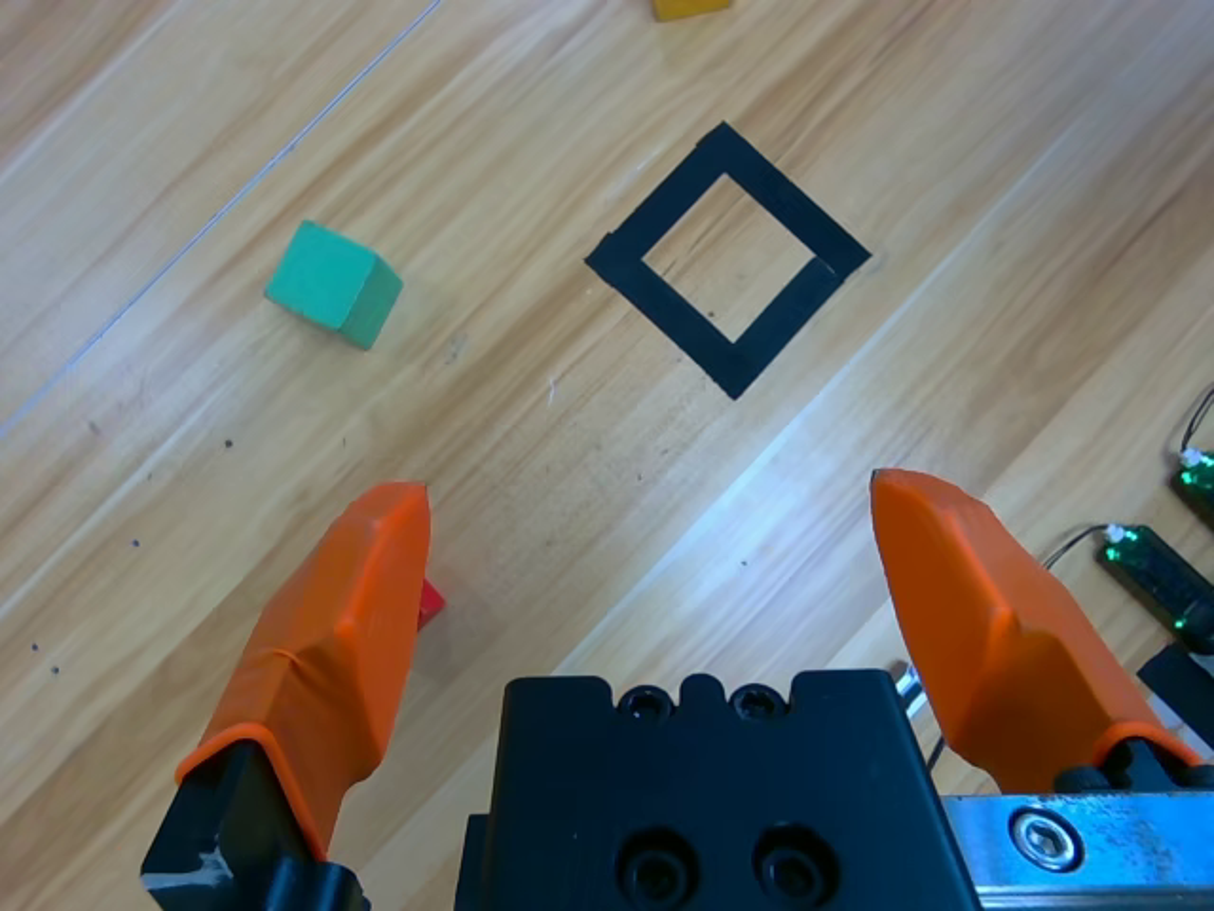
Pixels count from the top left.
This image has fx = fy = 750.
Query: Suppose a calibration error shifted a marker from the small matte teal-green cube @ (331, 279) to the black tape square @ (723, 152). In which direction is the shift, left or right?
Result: right
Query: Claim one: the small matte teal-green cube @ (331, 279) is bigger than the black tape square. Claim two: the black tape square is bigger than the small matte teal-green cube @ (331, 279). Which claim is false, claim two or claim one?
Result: claim one
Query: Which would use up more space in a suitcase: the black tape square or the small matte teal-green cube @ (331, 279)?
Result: the black tape square
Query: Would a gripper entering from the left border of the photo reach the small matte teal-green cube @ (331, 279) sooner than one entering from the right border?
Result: yes
